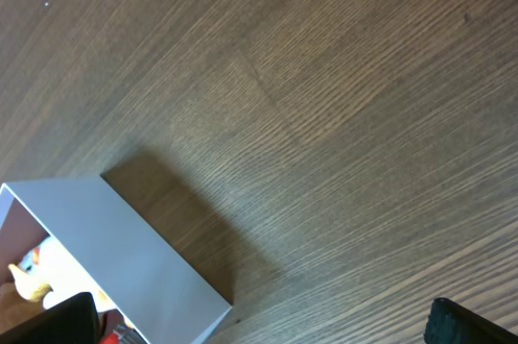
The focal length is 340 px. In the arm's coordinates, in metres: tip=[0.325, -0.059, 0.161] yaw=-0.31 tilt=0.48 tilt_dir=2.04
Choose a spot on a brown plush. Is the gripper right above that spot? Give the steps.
Brown plush: at (10, 311)
Going straight down, the gripper lands at: (347, 211)
Gap right in the picture ~ -0.290 m
Gap up in the picture ~ -0.100 m
Picture right, in the arm's axes = (cos(yaw), sin(yaw)) = (cos(-0.31), sin(-0.31)) = (0.952, -0.305)
Picture up, in the arm's axes = (-sin(yaw), cos(yaw)) = (0.305, 0.952)
Move = gap right * picture right + gap up * picture up = -0.290 * (0.952, -0.305) + (-0.100) * (0.305, 0.952) = (-0.307, -0.007) m
Goal = tip + move = (0.325, -0.059) + (-0.307, -0.007) = (0.018, -0.066) m
Distance to move = sqrt((-0.307)**2 + (-0.007)**2) = 0.307 m
Lined up (within 0.02 m)? 0.307 >= 0.02, so no
